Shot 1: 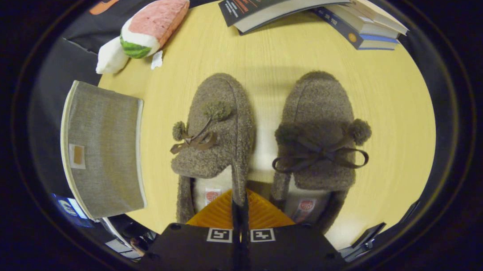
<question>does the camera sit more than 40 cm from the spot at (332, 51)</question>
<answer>no</answer>
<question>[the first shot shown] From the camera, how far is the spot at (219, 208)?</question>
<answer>I'd say 10 cm.</answer>
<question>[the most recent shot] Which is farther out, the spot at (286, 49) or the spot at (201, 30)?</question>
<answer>The spot at (201, 30).</answer>
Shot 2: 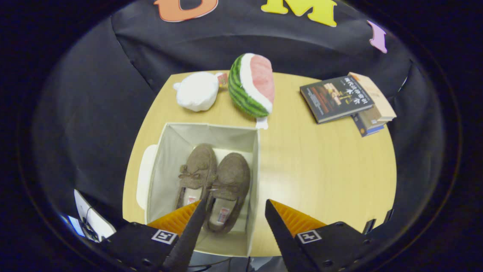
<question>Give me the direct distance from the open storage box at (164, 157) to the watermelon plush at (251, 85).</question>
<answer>About 30 cm.</answer>
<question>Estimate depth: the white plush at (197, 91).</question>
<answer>Roughly 39 cm from the viewpoint.</answer>
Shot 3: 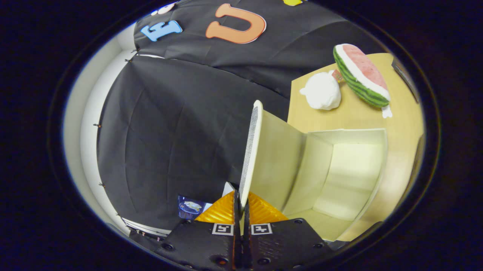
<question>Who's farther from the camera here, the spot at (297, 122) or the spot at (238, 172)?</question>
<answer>The spot at (238, 172), it's more distant.</answer>
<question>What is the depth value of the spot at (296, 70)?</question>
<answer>Its depth is about 60 cm.</answer>
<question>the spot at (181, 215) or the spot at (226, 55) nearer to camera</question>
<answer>That's the spot at (226, 55).</answer>
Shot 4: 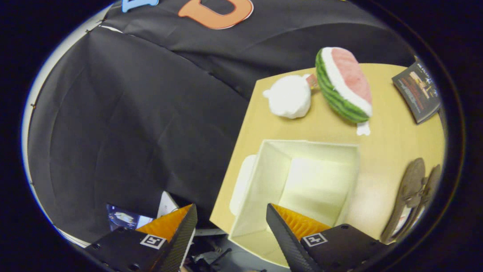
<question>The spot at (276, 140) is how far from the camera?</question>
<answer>28 cm, roughly.</answer>
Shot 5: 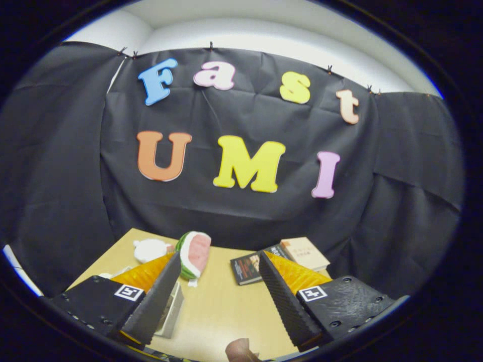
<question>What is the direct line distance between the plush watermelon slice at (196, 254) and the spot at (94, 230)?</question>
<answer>approx 83 cm</answer>
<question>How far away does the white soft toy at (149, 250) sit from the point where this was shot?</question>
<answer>About 56 cm.</answer>
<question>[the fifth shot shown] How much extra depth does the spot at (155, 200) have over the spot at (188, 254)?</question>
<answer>About 30 cm.</answer>
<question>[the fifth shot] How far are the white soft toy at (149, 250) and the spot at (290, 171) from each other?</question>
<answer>It's about 86 cm.</answer>
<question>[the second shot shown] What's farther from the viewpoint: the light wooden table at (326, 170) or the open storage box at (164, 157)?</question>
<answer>Looks like the light wooden table.</answer>
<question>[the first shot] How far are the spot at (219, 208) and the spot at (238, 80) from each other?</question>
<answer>It's about 19 cm.</answer>
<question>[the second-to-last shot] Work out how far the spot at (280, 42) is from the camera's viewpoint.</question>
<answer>49 cm from the camera.</answer>
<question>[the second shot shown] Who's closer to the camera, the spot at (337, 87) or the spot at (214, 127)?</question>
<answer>The spot at (214, 127), it seems.</answer>
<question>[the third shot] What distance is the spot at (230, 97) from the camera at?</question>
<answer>Roughly 84 cm from the viewpoint.</answer>
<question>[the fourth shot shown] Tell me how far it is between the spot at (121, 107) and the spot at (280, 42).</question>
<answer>Approximately 90 cm.</answer>
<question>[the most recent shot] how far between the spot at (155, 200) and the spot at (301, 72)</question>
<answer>About 131 cm.</answer>
